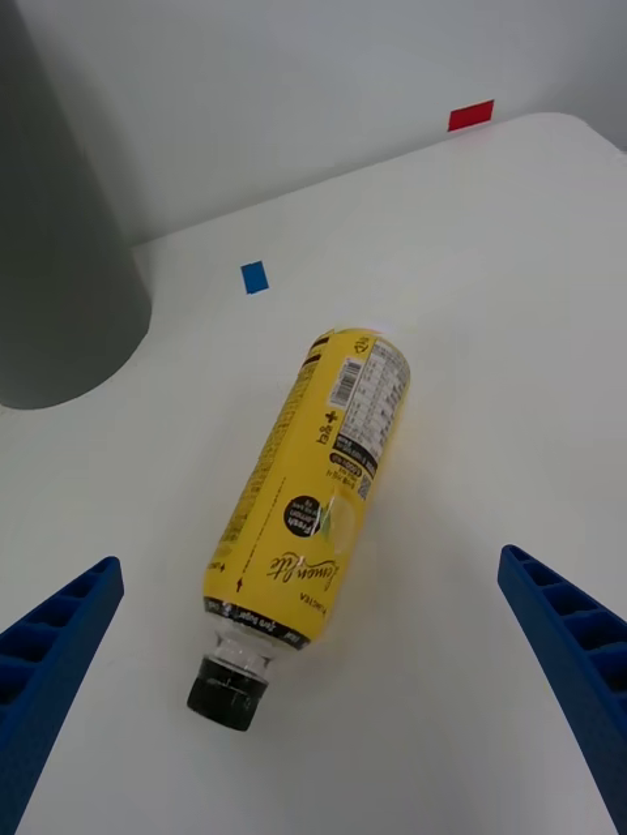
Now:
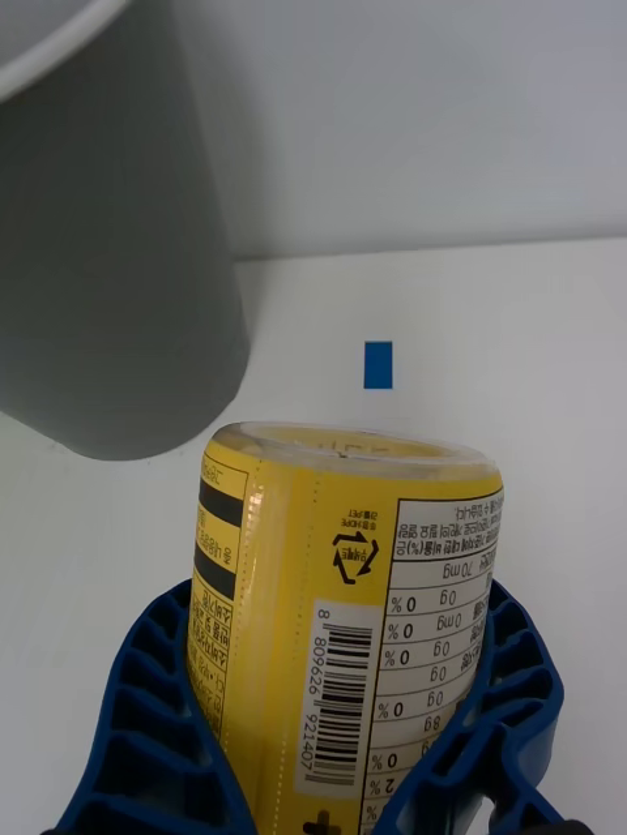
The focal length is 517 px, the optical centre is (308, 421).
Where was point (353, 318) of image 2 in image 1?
[228, 256]
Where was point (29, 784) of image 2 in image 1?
hidden
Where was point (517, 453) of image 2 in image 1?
[371, 296]
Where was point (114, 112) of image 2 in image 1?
out of view
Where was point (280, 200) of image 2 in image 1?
[146, 182]
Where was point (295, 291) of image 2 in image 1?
[179, 253]
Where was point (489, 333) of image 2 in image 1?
[331, 234]
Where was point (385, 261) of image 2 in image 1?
[244, 215]
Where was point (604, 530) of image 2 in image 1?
[445, 320]
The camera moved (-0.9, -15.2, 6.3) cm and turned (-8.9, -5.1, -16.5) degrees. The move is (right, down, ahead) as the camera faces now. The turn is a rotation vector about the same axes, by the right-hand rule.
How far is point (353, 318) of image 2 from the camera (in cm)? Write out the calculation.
Match in image 1: (228, 256)
Lens distortion: small
Without the rotation = (228, 256) rotated by (8.9, 5.1, 16.5) degrees = (335, 154)
Shift in y = 154 - 318 = -164 px
Pixels from centre = 154 - 421 = -267 px
Depth = (focal length · move down - pixels from centre · move ahead) / shift = (517 · (-15.2) - (-267) · 6.3) / (-164) = (-7858.4 - (-1682.1)) / (-164) = -6176.3 / (-164) = 37.7 cm
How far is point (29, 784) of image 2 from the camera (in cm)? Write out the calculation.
Match in image 1: hidden, so can't triangulate
Estimated depth ≈ 25.9 cm
